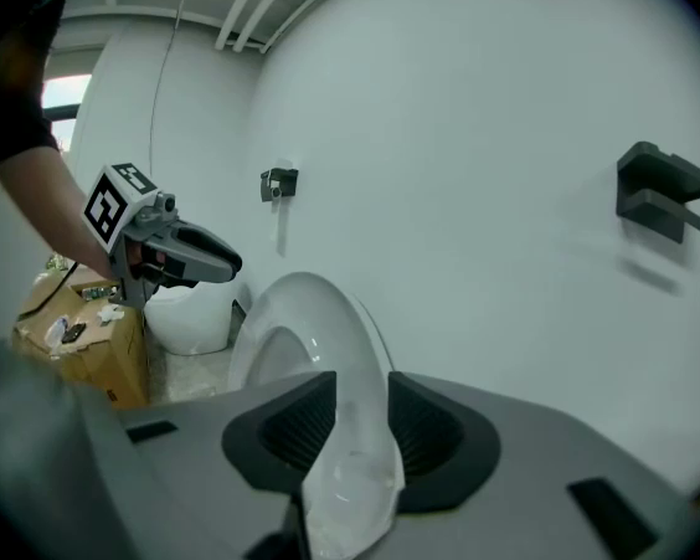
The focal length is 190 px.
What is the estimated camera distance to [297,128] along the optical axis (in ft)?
2.35

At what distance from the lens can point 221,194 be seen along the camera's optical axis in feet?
4.51

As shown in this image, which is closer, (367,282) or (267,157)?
(367,282)

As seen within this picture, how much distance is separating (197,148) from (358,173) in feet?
5.38

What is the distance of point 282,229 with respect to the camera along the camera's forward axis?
0.87 m

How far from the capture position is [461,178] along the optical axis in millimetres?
328

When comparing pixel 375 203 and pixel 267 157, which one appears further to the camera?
pixel 267 157

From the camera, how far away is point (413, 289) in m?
0.44

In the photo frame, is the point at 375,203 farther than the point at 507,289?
Yes

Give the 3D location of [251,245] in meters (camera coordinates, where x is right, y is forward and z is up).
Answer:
(-0.695, 1.220, 0.244)

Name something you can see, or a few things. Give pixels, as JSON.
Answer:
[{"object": "toilet seat", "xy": [327, 311]}]

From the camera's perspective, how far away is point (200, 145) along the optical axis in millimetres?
1125

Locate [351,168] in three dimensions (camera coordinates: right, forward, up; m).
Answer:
(0.005, 0.530, 0.348)

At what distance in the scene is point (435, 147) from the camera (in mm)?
353

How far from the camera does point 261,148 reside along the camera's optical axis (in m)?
1.02

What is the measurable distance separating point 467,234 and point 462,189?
0.10 m

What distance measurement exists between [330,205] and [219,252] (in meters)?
0.46

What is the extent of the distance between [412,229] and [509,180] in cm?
23.1
